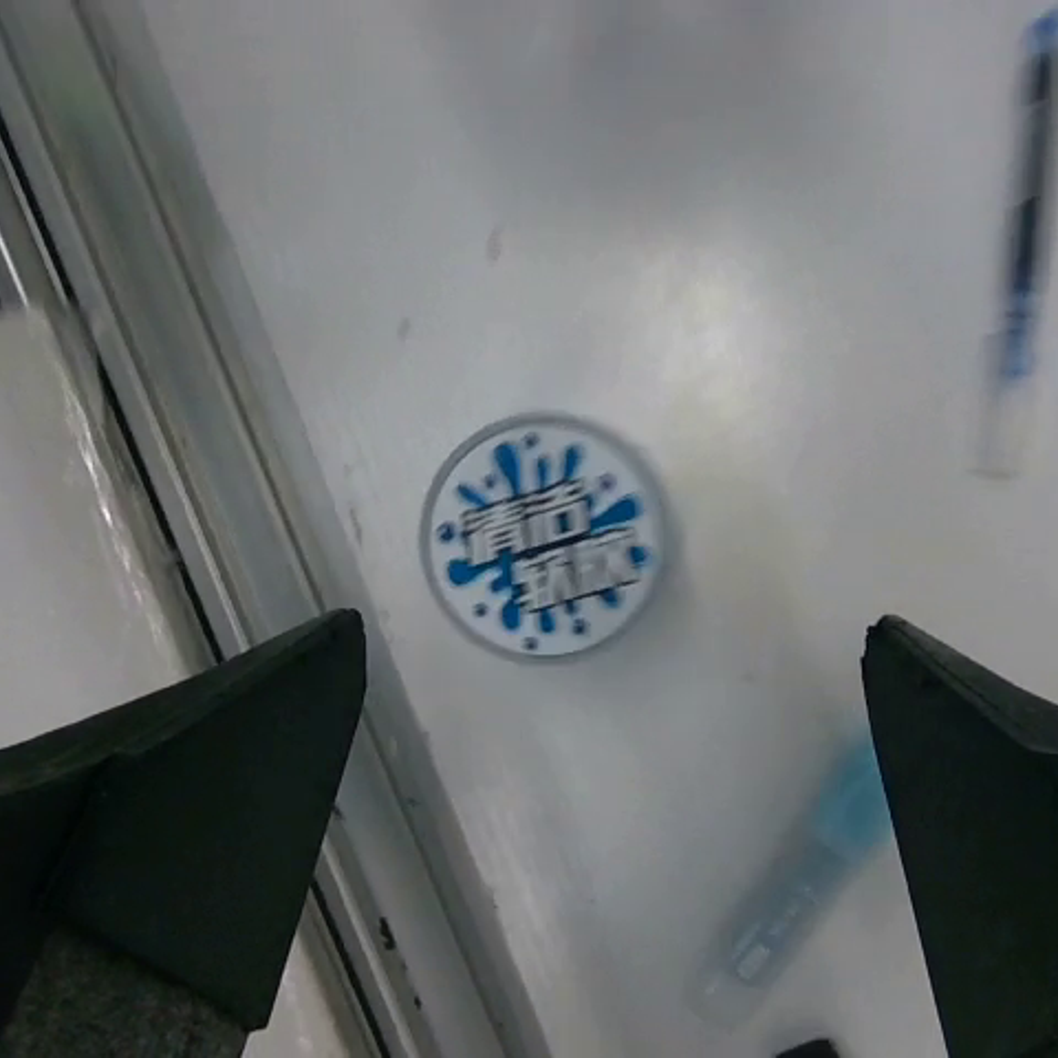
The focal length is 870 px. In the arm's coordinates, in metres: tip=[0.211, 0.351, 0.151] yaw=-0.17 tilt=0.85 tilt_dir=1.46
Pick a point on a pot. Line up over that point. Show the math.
Pot: at (547, 538)
Where the gripper would land: (640, 593)
Offset right in the image: about -0.024 m
Offset up in the image: about 0.013 m
Image right, in the arm's axes = (cos(yaw), sin(yaw)) = (cos(-0.17), sin(-0.17)) = (0.986, -0.169)
Image up, in the arm's axes = (-sin(yaw), cos(yaw)) = (0.169, 0.986)
Move = offset right * image right + offset up * image up = -0.024 * (0.986, -0.169) + 0.013 * (0.169, 0.986) = (-0.021, 0.017) m
Goal = tip + move = (0.211, 0.351) + (-0.021, 0.017) = (0.190, 0.368) m
Length of the move = sqrt((-0.021)^2 + 0.017^2) = 0.027 m
Already lined up (within 0.02 m)? 0.027 >= 0.02, so no
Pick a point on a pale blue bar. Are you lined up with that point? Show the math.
Pale blue bar: at (803, 884)
Where the gripper would land: (640, 593)
Offset right in the image: about 0.049 m
Offset up in the image: about -0.100 m
Image right, in the arm's axes = (cos(yaw), sin(yaw)) = (cos(-0.17), sin(-0.17)) = (0.986, -0.169)
Image up, in the arm's axes = (-sin(yaw), cos(yaw)) = (0.169, 0.986)
Move = offset right * image right + offset up * image up = 0.049 * (0.986, -0.169) + (-0.100) * (0.169, 0.986) = (0.031, -0.107) m
Goal = tip + move = (0.211, 0.351) + (0.031, -0.107) = (0.242, 0.244) m
Length of the move = sqrt(0.031^2 + (-0.107)^2) = 0.111 m
Lined up (within 0.02 m)? 0.111 >= 0.02, so no
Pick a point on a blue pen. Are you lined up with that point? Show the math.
Blue pen: at (1023, 245)
Where the gripper would land: (640, 593)
Offset right in the image: about 0.116 m
Offset up in the image: about 0.105 m
Image right, in the arm's axes = (cos(yaw), sin(yaw)) = (cos(-0.17), sin(-0.17)) = (0.986, -0.169)
Image up, in the arm's axes = (-sin(yaw), cos(yaw)) = (0.169, 0.986)
Move = offset right * image right + offset up * image up = 0.116 * (0.986, -0.169) + 0.105 * (0.169, 0.986) = (0.132, 0.084) m
Goal = tip + move = (0.211, 0.351) + (0.132, 0.084) = (0.343, 0.435) m
Length of the move = sqrt(0.132^2 + 0.084^2) = 0.156 m
Lined up (within 0.02 m)? 0.156 >= 0.02, so no
